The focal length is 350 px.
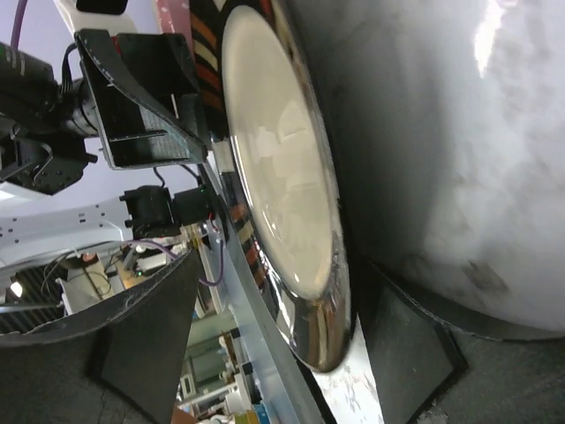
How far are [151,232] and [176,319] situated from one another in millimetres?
487

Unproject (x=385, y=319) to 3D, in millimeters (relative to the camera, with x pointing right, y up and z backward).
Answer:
(32, -33, -106)

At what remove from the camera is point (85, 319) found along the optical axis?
0.081 m

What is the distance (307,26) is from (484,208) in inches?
3.80

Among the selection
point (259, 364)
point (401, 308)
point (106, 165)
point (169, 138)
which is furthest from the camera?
point (106, 165)

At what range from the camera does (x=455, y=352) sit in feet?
0.210

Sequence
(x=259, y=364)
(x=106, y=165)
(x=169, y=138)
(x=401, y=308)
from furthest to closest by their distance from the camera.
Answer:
(x=106, y=165), (x=259, y=364), (x=169, y=138), (x=401, y=308)

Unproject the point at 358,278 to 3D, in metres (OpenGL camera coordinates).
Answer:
(0.031, -0.026, -0.138)

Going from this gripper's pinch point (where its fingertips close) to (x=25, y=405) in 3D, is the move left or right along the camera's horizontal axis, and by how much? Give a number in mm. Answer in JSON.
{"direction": "left", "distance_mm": 38}

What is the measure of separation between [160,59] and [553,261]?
31.0 centimetres

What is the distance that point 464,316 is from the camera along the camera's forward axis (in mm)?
79

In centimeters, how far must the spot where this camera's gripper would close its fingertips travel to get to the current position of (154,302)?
6.2

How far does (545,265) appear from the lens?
2.76 inches

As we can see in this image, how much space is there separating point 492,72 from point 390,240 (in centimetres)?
6.5

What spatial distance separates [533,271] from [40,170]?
40.3 cm

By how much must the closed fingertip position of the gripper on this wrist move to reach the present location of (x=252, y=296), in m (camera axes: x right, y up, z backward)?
(-0.039, -0.098, -0.342)

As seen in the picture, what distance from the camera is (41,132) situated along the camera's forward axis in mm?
320

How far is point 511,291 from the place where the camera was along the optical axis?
0.080m

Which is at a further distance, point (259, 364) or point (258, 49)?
point (259, 364)

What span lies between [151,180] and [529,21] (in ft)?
3.017

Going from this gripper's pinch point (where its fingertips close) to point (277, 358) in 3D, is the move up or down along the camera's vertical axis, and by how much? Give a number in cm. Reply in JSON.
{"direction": "down", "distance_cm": 16.0}

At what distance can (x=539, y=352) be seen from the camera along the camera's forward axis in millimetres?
45

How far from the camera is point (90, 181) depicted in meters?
0.837

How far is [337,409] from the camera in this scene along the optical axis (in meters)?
0.253

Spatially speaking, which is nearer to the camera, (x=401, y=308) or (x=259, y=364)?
(x=401, y=308)

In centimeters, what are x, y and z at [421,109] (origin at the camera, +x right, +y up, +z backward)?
(3.7, 2.7, -9.0)
